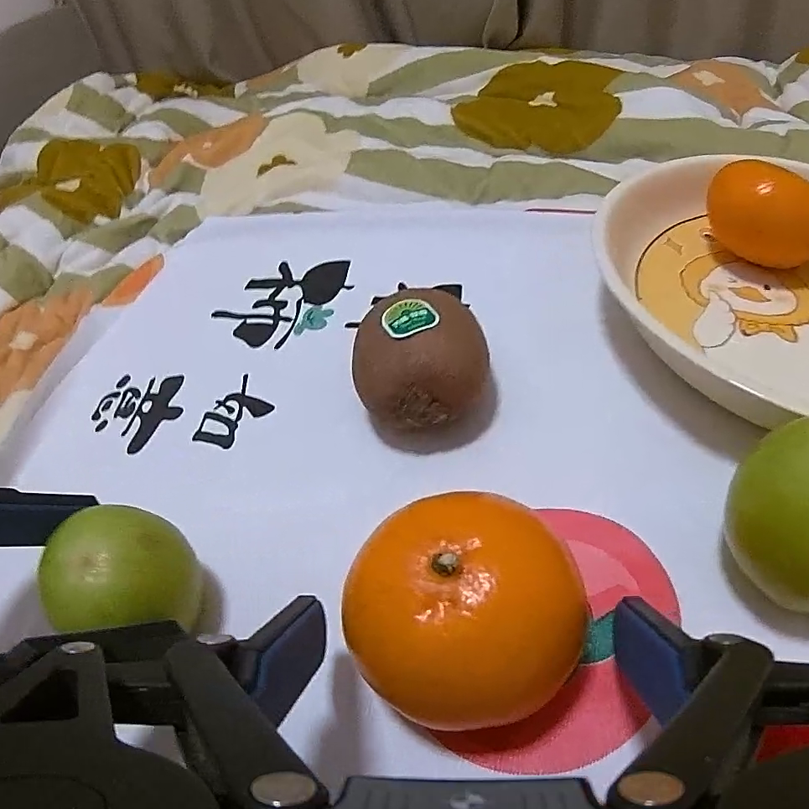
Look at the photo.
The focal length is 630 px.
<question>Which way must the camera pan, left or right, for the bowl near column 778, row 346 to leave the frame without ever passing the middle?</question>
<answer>left</answer>
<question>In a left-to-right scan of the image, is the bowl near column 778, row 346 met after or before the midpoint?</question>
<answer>after</answer>
